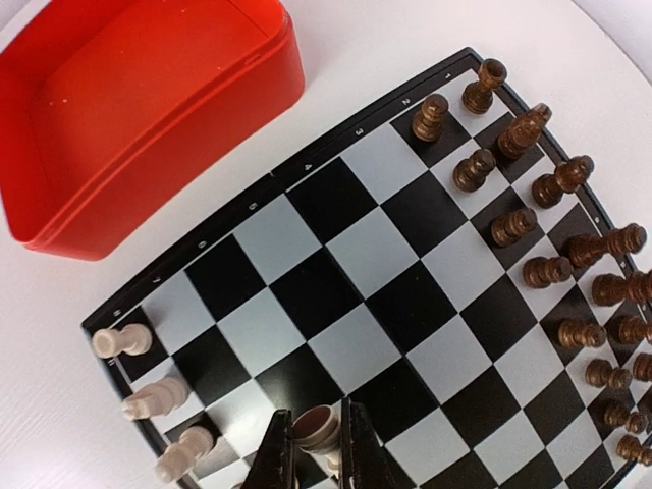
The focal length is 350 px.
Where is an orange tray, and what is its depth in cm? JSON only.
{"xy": [127, 94], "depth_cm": 20.3}
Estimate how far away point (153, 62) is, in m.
0.205
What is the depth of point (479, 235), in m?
0.157
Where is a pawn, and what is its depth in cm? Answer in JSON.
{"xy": [548, 187], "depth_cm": 14.6}
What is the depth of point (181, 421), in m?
0.155
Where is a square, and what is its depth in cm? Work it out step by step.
Position in the image: (372, 252)
Edges: (346, 272), (399, 232)
Span in pixels = sqrt((399 - 346)^2 + (272 - 232)^2) = 66 px
Physical span ≈ 3.1 cm
Distance from the camera = focal length * physical span / span in pixels = 350 * 3.1 / 66 = 16.4 cm
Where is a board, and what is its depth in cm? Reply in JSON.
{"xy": [351, 277], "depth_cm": 16.0}
